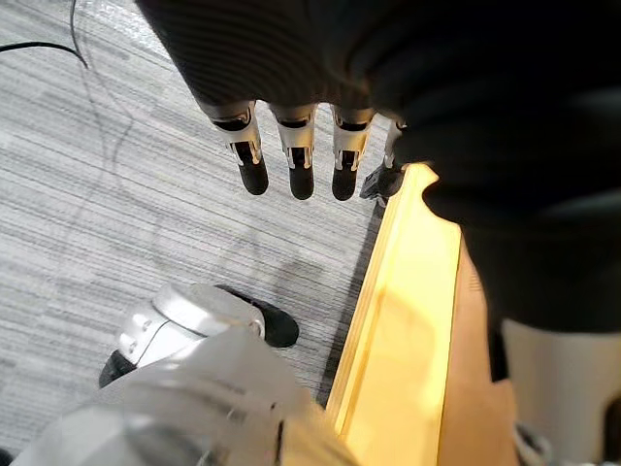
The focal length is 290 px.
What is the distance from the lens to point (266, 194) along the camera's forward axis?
611mm

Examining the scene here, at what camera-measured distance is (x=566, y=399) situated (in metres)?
0.06

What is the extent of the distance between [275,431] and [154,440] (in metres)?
0.05

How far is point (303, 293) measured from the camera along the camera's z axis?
603mm

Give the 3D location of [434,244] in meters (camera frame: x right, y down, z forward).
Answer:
(0.184, 0.004, 0.467)

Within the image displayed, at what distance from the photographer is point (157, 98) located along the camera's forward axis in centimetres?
58.6

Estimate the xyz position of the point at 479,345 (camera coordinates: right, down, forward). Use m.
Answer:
(0.209, 0.134, 0.381)

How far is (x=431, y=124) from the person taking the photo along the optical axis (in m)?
0.05

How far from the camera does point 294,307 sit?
594mm

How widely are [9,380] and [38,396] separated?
52 millimetres

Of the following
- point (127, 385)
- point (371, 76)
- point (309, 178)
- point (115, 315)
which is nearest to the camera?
point (371, 76)

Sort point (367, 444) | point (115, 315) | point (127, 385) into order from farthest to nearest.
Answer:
point (115, 315) → point (367, 444) → point (127, 385)

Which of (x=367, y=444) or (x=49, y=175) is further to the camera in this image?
(x=49, y=175)

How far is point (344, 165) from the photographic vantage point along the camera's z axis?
0.15m

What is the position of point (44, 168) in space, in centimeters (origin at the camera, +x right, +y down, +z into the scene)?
(-48.8, -13.0, 51.6)

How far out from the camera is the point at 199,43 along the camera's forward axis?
0.06 metres

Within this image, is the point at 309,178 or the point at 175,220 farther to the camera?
the point at 175,220

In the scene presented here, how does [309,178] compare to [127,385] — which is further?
[309,178]

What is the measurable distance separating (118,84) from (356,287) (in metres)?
0.63

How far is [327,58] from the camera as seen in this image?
61 mm

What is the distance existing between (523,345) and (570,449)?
0.03 meters

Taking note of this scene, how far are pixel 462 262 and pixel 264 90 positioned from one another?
45.3 cm

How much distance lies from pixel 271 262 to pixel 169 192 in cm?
23.7
